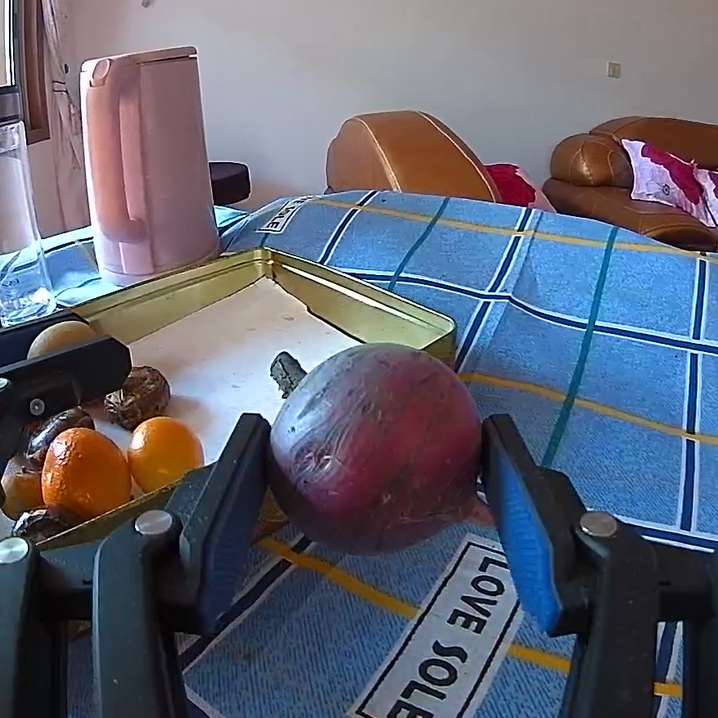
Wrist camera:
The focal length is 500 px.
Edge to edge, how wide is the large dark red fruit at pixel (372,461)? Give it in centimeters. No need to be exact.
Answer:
4 cm or so.
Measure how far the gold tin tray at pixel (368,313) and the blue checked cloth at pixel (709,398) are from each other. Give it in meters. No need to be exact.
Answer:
Estimated: 0.23 m.
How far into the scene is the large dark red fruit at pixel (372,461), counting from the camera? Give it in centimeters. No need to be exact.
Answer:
Maybe 9 cm.
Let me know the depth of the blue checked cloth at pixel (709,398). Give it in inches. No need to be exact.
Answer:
About 10 in.
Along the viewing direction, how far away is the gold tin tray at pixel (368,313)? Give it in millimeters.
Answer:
324 mm from the camera.
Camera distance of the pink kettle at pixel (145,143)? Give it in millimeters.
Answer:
Close to 403 mm.
